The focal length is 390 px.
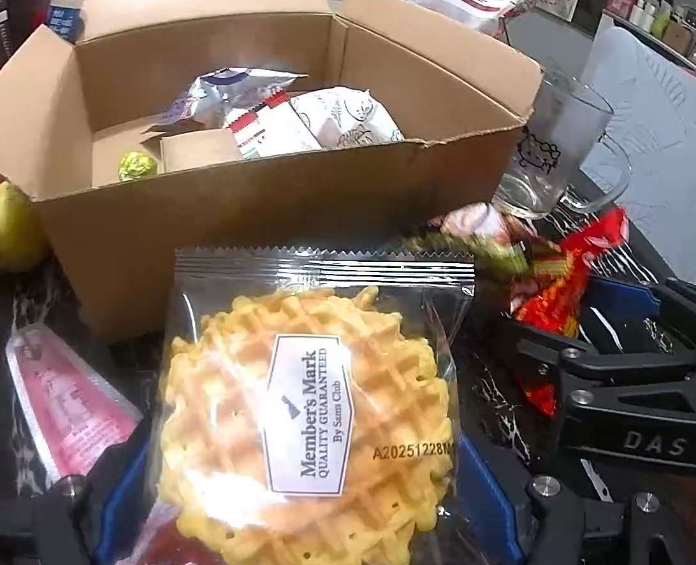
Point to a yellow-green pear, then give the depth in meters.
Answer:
[7, 228], 0.142 meters

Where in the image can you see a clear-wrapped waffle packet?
(310,442)

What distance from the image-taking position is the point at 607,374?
0.103 meters

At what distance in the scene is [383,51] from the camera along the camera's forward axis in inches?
10.81

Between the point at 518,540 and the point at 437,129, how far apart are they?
25.1 cm

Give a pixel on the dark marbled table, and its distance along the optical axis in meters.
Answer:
[513, 436], 0.166 meters

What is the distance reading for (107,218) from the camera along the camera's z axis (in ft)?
0.360

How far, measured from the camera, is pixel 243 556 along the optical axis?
0.232 ft

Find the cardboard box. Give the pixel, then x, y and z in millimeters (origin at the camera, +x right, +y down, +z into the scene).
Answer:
(243,200), at (-36, -29, 132)

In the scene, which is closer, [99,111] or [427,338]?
[427,338]

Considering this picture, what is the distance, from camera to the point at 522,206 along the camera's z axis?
27.3 centimetres

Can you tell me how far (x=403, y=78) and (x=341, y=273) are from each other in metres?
0.209

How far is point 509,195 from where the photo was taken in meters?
0.271

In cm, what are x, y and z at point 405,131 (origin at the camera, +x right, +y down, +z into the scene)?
(4.6, -11.7, 28.6)

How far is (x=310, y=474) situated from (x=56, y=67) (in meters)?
0.258

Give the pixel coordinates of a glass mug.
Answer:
(558, 149)

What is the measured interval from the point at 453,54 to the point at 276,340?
228 millimetres

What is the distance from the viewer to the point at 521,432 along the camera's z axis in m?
0.167

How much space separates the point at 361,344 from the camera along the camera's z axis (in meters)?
0.107

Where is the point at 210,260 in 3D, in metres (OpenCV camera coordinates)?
(-0.049, -0.008, 0.133)

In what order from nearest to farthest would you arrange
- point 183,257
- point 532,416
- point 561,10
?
point 183,257
point 532,416
point 561,10

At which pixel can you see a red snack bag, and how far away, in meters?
(555, 302), 0.158 meters

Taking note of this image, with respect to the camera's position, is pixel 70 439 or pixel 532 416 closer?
pixel 70 439
